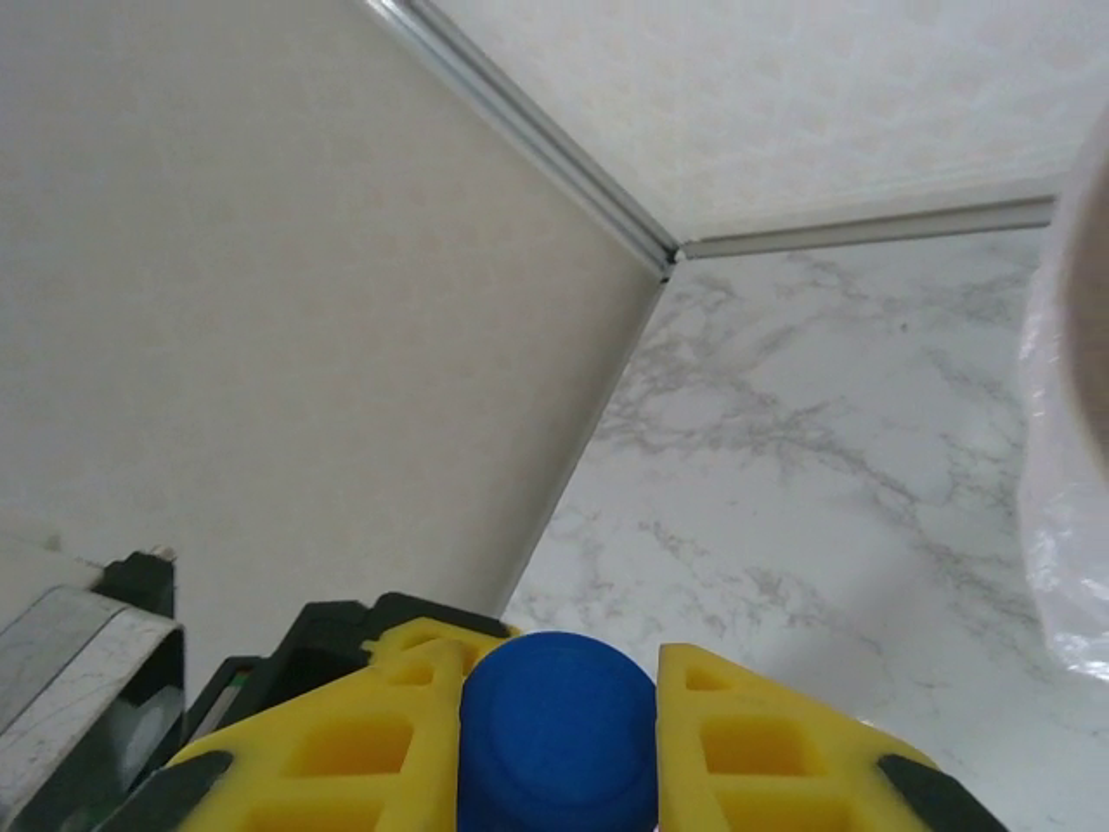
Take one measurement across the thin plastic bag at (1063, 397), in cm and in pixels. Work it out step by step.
True size: about 13.0 cm
Endpoints: (1063, 194), (1063, 661)
Size in the image = 661 - 194 = 467 px
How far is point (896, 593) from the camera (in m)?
0.47
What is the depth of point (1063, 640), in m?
0.16
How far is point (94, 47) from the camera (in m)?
0.57
